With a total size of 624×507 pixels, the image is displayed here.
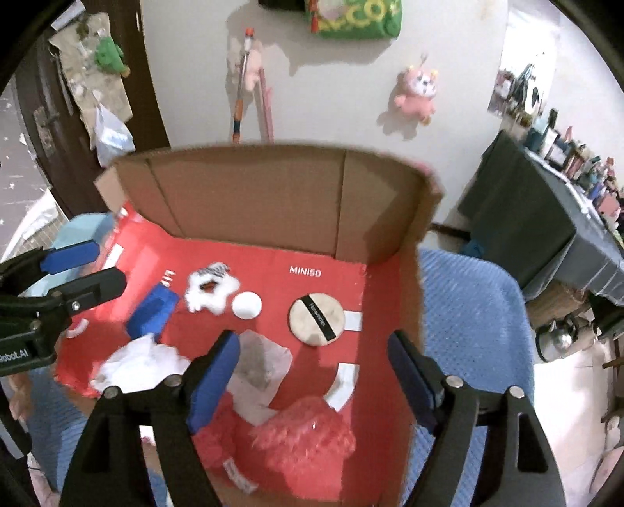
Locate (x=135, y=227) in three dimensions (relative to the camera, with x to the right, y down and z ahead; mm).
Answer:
(-244, -60, 260)

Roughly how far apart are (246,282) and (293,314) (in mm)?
70

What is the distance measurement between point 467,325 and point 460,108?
1.01 m

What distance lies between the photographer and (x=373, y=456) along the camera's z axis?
0.15 metres

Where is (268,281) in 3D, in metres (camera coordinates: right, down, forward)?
(-0.048, 0.012, 0.261)

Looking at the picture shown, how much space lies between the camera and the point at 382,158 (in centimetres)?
16.3

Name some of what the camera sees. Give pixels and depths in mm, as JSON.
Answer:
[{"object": "puff", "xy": [316, 319], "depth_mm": 225}, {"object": "red pouf", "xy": [308, 444], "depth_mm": 129}]

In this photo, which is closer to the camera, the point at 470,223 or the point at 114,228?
the point at 114,228

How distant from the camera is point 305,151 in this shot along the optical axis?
174 millimetres

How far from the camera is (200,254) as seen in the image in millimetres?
281

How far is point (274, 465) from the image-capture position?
126 millimetres

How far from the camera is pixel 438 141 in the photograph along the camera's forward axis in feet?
2.88

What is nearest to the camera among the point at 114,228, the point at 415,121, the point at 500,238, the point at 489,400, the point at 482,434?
the point at 489,400

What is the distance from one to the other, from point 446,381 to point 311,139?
3.969 ft

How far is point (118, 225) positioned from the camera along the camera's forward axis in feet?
0.75

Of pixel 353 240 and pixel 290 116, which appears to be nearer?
pixel 353 240

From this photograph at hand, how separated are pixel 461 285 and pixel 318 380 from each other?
0.682ft

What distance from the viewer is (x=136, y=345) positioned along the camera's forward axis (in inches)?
6.26
